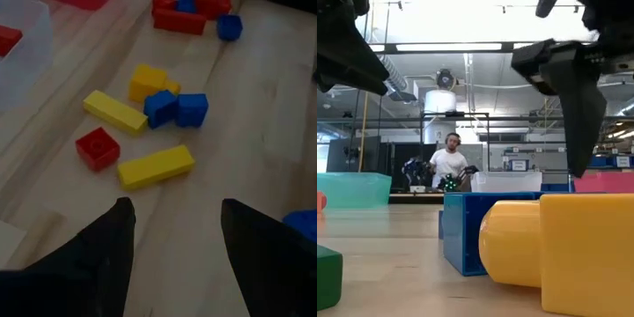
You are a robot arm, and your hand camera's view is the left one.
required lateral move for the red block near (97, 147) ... left
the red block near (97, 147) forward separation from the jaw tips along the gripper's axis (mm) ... 174
